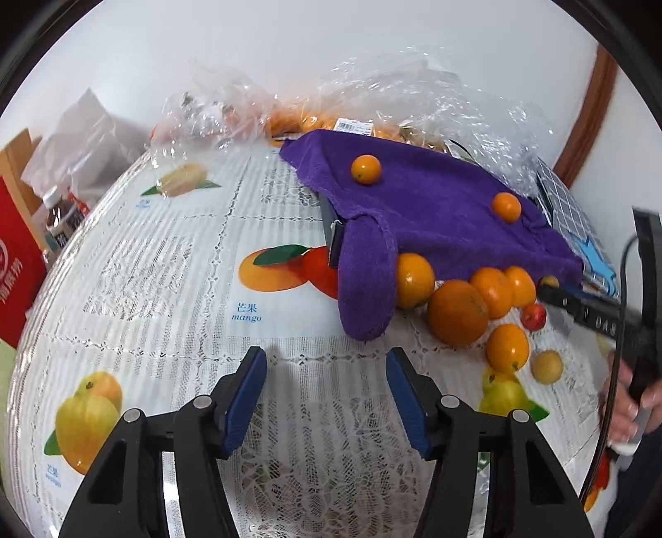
Q1. Could you estimate how far the big orange seen at (457, 313) is from the camera? Measure in centimeters. Tell me briefly.
A1. 13.1 centimetres.

Q2. Could you estimate how far the tablecloth seen at (166, 257) is from the camera? Measure in centimeters. Tell me briefly.
A2. 15.5 centimetres.

Q3. Could you estimate how far pixel (374, 358) is from the camera? Measure in centimeters. Tell me briefly.
A3. 13.4 centimetres.

Q4. Could you estimate how far pixel (276, 423) is from the camera? Measure in centimeters. Tell me briefly.
A4. 10.4 centimetres.

Q5. Could you estimate how far pixel (466, 368) is from the camera? Measure in centimeters. Tell me briefly.
A5. 13.7 centimetres.

